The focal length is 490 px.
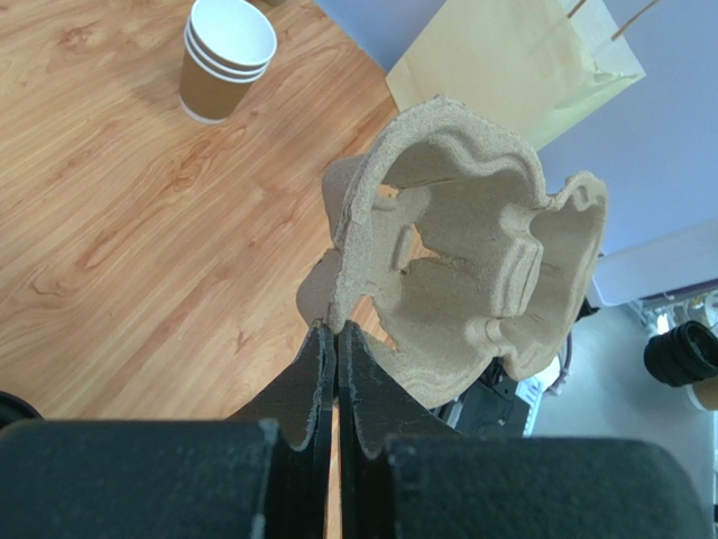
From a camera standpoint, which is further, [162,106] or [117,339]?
[162,106]

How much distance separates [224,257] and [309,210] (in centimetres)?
13.1

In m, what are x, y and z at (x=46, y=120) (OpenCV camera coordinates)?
(-0.310, -0.147, 0.466)

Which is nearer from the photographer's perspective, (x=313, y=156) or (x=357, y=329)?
(x=357, y=329)

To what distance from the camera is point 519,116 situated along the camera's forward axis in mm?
606

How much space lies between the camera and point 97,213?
18.02 inches

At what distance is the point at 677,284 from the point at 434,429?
1.683ft

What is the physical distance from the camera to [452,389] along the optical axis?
18.3 centimetres

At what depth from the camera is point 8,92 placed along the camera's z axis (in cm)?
45.6

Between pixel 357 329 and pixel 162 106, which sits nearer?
pixel 357 329

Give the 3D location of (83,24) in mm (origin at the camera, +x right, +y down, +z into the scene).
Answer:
(-309, -275, 529)

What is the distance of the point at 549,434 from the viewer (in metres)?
0.653

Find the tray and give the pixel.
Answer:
[467, 253]

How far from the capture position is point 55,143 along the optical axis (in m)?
0.463

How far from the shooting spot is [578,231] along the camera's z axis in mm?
211

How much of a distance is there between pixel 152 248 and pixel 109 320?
83 mm

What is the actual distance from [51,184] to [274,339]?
0.261m

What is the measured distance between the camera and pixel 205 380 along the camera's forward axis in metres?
0.453
